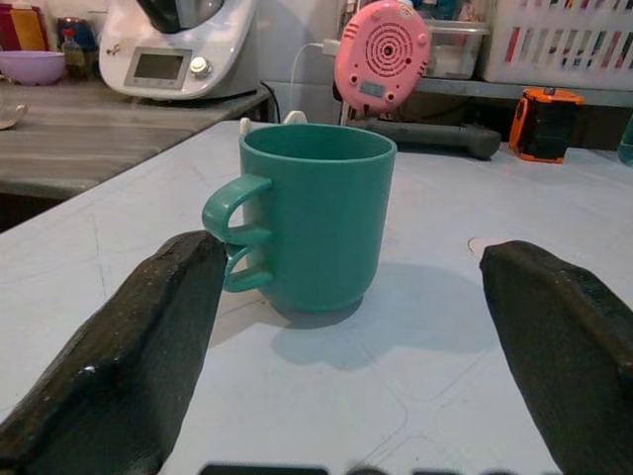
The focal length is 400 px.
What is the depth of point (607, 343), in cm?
6.1
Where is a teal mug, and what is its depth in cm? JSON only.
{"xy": [314, 219], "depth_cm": 18.3}
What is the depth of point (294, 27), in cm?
93.0
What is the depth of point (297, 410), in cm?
17.0
